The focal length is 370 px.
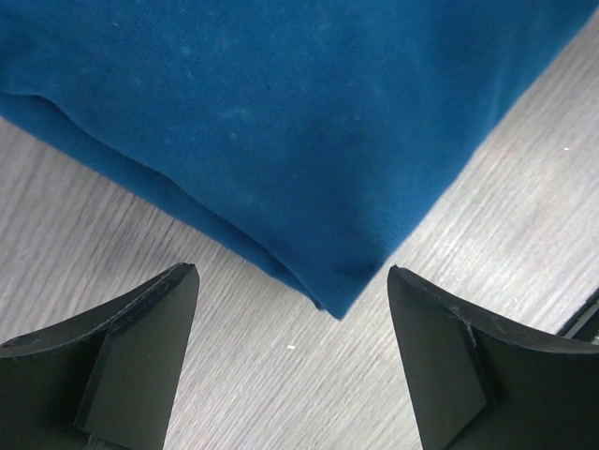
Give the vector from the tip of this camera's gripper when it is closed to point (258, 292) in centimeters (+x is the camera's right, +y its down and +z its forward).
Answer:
(-1.6, 1.3, 2.5)

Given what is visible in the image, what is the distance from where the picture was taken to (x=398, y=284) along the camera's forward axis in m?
0.133

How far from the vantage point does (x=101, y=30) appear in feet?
0.346

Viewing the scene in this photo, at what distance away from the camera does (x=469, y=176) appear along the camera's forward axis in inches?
7.12

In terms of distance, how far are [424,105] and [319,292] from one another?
3.30 inches

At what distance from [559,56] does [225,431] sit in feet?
0.833

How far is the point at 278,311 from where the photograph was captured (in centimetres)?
18.1

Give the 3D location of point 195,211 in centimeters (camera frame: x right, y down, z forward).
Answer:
(-4.1, -0.6, 14.2)

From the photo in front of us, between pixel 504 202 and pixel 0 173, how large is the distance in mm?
223

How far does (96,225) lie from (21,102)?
0.048m

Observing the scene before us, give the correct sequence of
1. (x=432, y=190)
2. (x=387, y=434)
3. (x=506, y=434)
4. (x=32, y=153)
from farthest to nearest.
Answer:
1. (x=387, y=434)
2. (x=432, y=190)
3. (x=32, y=153)
4. (x=506, y=434)

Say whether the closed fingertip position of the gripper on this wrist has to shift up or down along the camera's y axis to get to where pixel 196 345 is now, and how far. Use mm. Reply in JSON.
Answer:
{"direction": "down", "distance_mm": 39}

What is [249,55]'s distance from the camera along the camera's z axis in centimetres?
11.5

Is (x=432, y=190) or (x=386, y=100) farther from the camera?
(x=432, y=190)

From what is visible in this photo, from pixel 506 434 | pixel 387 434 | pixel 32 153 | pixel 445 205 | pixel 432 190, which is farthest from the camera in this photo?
pixel 387 434

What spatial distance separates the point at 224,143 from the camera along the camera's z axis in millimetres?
130

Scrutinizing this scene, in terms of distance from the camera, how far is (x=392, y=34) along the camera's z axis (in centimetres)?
11.9

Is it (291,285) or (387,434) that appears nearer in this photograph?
(291,285)

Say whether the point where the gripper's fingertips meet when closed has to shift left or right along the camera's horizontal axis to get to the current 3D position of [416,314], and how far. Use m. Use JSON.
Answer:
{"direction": "right", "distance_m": 0.039}

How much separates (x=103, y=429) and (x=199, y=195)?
0.081m

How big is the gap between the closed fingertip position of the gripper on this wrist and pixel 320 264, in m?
0.013

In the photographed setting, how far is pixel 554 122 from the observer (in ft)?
0.597

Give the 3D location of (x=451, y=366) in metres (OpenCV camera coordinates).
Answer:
(0.037, 0.034, 0.088)

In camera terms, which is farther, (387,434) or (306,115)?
(387,434)

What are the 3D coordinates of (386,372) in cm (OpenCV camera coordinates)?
(5.2, 8.8, 22.1)

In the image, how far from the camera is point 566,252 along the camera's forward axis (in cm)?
22.3
